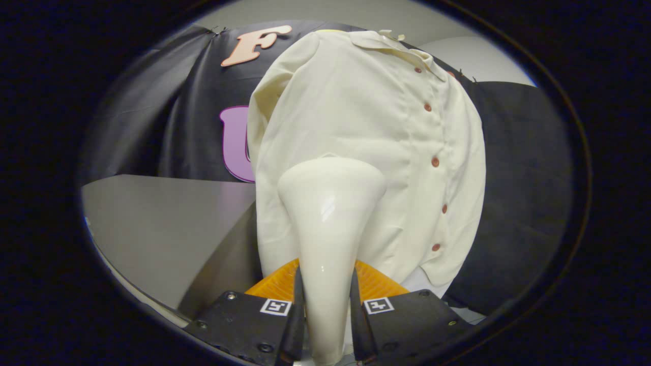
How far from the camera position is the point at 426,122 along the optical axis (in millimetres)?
189

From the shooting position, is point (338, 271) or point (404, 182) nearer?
point (338, 271)

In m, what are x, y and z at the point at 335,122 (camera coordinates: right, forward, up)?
(0.008, 0.170, 0.085)

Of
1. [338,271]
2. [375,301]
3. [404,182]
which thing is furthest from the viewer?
[404,182]

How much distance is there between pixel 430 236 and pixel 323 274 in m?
0.177

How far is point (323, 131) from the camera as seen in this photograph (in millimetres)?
169

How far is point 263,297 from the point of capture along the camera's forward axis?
72mm

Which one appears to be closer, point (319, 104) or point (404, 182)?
point (319, 104)

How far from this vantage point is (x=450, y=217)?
226 millimetres

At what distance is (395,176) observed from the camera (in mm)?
186

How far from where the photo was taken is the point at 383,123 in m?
0.179

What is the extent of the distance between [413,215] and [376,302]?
0.160 meters

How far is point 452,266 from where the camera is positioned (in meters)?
0.231

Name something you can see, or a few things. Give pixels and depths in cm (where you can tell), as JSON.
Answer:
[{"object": "shirt", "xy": [366, 132], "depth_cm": 17.6}, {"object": "grey tabletop", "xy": [168, 223]}]

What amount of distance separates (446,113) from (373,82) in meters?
0.147

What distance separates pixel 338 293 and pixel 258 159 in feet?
0.556

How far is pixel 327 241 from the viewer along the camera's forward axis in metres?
0.109

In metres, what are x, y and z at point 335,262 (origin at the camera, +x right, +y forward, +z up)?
(0.005, 0.104, -0.057)
